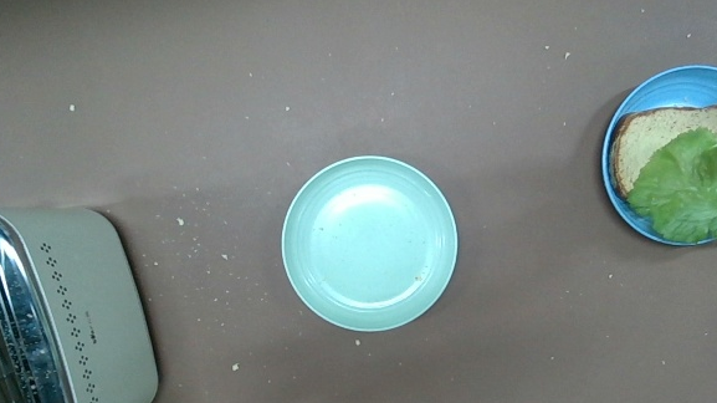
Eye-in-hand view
> Sorting detections by x descending, would the toaster come before or after an object sitting exactly at the image centre?
after
> Where would the toaster land, top or bottom, once the image is given a quarter-turn counterclockwise?
bottom
